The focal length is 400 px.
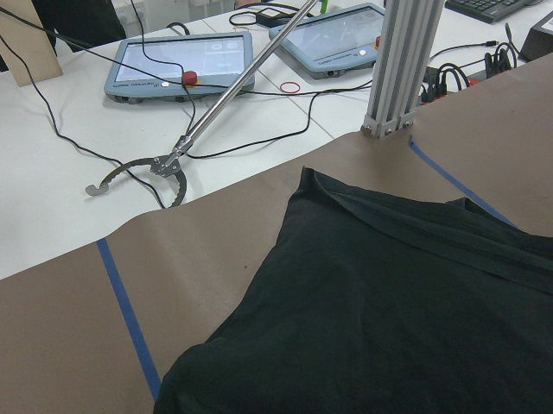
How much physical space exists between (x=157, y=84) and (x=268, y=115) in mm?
229

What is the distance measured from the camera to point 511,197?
18.71 inches

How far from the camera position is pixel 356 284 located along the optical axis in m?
0.395

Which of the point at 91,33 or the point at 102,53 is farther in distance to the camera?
the point at 91,33

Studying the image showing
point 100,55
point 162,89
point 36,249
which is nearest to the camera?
point 36,249

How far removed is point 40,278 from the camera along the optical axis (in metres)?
0.410

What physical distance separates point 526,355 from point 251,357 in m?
0.234

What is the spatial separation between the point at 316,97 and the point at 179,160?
1.015ft

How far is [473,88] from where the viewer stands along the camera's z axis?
625 mm

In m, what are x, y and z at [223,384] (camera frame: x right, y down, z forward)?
(-0.043, 0.140, 0.321)

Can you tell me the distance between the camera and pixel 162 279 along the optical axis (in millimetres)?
408

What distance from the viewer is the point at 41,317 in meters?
0.380

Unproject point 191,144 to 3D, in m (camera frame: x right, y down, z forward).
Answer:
(-0.143, -0.108, 0.670)

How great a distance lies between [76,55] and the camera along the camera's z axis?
3.053ft

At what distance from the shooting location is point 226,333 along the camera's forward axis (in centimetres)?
35.7

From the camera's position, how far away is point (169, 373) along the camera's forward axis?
0.318 m

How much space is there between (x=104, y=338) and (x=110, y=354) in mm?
18

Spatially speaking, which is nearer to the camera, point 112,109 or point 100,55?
point 112,109

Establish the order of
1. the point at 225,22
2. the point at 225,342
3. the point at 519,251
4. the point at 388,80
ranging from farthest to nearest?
the point at 225,22
the point at 388,80
the point at 519,251
the point at 225,342

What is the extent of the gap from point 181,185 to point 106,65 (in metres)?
0.468

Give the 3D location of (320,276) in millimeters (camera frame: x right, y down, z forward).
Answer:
(43, 67, 402)

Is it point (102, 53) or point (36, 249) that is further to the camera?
point (102, 53)

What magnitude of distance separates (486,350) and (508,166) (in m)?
0.266
